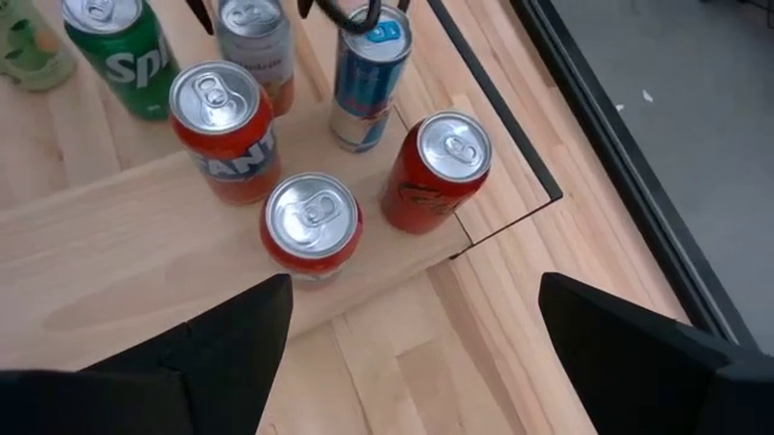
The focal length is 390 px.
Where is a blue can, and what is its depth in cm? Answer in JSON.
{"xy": [371, 53], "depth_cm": 26.8}
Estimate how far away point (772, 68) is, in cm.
192.0
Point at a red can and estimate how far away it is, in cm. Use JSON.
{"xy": [442, 164], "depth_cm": 26.5}
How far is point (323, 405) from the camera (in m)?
0.36
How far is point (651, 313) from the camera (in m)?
0.08
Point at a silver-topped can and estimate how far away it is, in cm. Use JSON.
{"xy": [310, 215], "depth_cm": 23.8}
